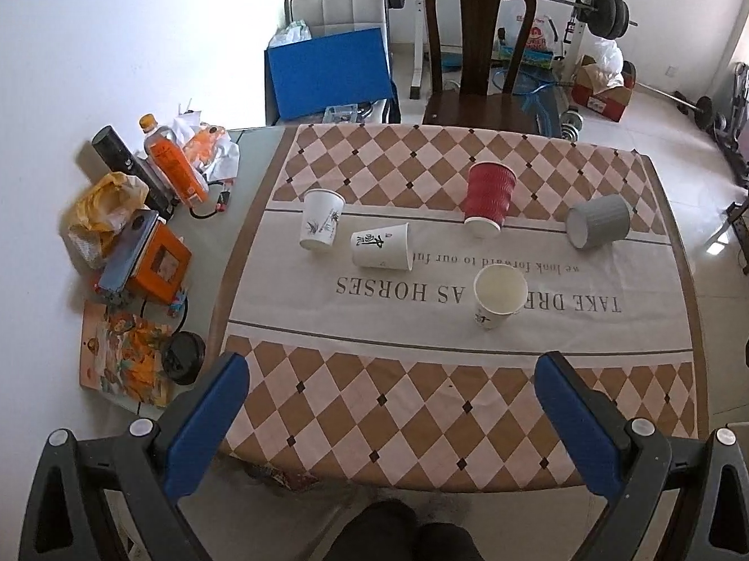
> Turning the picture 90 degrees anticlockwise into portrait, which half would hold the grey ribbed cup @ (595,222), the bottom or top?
Top
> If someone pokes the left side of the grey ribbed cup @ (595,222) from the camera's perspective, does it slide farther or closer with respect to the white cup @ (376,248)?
Farther
